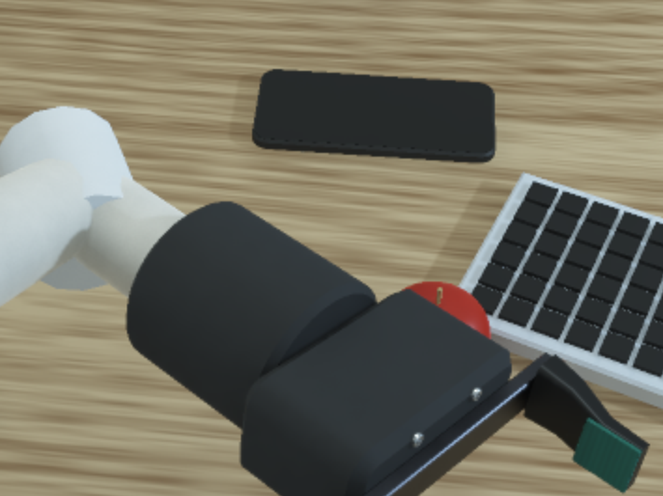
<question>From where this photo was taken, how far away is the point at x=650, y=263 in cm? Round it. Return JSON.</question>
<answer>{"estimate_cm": 72}</answer>
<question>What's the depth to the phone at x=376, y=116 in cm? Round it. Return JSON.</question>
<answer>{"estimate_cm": 81}</answer>
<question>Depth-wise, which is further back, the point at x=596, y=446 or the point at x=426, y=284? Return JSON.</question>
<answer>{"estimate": "point at x=426, y=284"}</answer>
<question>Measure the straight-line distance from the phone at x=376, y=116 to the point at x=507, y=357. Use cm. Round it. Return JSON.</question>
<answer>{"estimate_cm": 38}</answer>
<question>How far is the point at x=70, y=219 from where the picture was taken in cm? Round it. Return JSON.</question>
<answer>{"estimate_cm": 48}</answer>
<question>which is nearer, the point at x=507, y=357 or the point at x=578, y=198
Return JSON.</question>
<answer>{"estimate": "point at x=507, y=357"}</answer>
